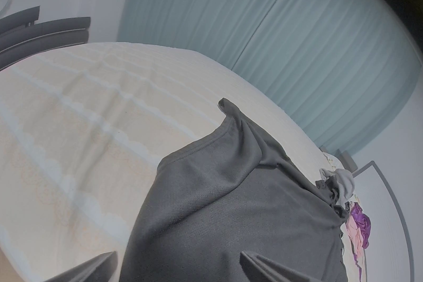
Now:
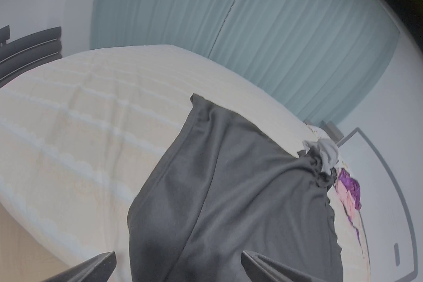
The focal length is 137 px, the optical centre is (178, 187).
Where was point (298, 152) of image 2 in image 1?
[317, 182]
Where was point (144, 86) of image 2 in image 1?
[157, 82]
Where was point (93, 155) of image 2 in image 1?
[68, 153]
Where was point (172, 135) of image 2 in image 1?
[176, 142]
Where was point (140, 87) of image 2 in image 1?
[151, 82]
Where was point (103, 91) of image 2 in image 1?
[108, 81]
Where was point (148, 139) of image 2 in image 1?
[144, 142]
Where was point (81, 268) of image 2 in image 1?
on the gripper
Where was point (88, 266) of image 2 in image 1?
on the gripper
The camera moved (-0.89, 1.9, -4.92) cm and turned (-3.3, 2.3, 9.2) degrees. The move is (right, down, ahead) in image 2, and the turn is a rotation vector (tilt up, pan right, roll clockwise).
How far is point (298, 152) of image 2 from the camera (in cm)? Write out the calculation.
In image 1: (317, 182)
Lens distortion: too large to triangulate
Depth ≈ 39.1 cm
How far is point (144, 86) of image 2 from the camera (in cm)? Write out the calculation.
In image 1: (157, 82)
Lens distortion: too large to triangulate
Depth ≈ 26.8 cm
